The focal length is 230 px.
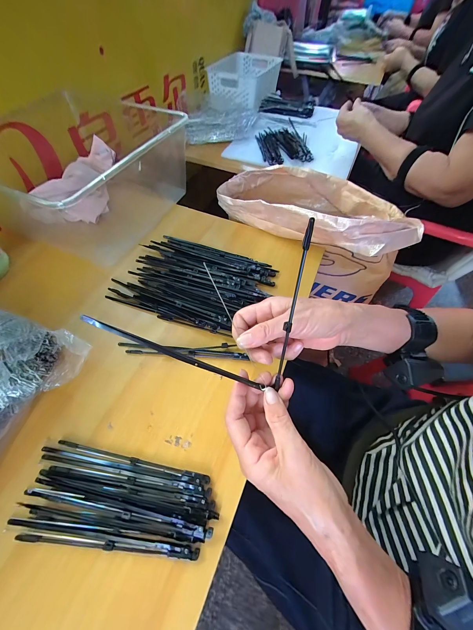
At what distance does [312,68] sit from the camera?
1.032m

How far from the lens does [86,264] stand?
40.4 cm

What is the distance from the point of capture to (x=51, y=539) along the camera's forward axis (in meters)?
0.225

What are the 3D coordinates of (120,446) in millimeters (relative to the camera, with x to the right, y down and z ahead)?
(-132, 150, 267)

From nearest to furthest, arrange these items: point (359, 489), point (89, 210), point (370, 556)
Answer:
point (370, 556), point (359, 489), point (89, 210)

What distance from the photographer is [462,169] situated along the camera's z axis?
428mm

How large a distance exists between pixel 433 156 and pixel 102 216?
678mm

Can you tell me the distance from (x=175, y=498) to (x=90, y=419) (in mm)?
136

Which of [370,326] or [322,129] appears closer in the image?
[370,326]

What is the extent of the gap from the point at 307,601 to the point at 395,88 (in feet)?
7.021

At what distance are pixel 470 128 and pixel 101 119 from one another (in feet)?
2.463

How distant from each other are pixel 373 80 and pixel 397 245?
1.250 meters

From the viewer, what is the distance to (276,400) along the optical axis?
0.745ft

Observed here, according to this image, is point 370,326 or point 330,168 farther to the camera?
point 330,168

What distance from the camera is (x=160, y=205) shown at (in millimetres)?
510

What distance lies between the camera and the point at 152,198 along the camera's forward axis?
519 mm

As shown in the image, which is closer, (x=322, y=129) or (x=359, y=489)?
(x=359, y=489)

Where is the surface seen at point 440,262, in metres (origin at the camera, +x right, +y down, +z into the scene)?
(0.562, -0.144, 0.646)

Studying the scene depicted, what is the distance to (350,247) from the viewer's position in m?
0.408

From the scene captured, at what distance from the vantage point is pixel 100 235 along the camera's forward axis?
0.448 m

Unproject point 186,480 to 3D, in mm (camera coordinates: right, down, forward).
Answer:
(-54, 176, 249)

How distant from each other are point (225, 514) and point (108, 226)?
0.507m

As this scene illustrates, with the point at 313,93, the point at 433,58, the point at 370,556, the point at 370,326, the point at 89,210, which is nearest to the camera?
the point at 370,556
